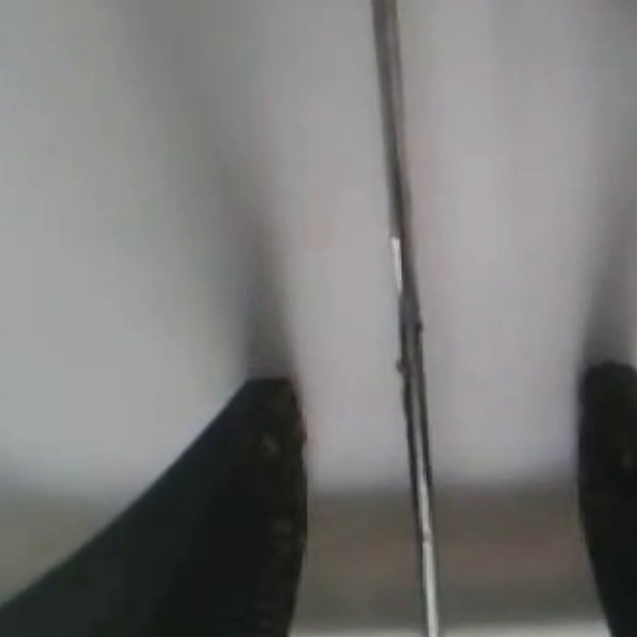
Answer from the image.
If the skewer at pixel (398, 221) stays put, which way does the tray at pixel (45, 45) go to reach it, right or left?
right

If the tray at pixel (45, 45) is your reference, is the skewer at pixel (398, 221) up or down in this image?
down

